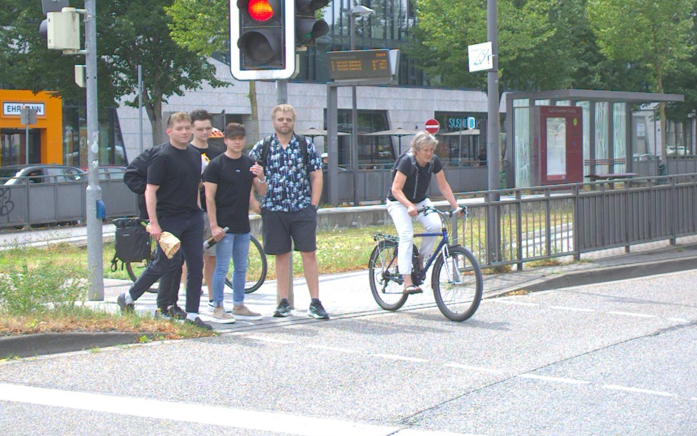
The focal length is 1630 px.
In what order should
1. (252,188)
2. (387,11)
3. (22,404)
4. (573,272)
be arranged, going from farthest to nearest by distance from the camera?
(387,11), (573,272), (252,188), (22,404)

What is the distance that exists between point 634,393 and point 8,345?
4299 millimetres

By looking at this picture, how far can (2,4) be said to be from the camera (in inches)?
1547

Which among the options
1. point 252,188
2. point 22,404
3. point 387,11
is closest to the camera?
point 22,404

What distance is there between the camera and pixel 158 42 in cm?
5053

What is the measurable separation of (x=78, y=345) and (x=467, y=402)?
3.37 metres

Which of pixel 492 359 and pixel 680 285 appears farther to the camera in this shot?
pixel 680 285

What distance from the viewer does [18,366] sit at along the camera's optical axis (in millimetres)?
10997

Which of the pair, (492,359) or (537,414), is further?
(492,359)

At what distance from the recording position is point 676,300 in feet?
55.5

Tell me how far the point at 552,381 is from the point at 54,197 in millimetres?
20053

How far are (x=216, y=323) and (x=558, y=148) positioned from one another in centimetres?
3179

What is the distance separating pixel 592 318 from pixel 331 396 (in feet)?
18.2

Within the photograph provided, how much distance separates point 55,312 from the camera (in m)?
12.6

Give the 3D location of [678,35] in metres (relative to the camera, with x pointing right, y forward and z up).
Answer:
(10.25, 50.33, 5.62)

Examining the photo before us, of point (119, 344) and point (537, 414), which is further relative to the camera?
point (119, 344)

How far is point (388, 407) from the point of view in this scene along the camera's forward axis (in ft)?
31.5

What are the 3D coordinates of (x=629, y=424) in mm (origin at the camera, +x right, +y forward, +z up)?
(1601, 9273, -1167)

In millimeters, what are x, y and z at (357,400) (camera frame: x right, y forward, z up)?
(58, 9962, -1108)

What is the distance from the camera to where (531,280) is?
58.5 ft

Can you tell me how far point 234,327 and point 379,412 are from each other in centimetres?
423

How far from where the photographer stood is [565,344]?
13.0 meters

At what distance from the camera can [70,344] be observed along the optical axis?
465 inches
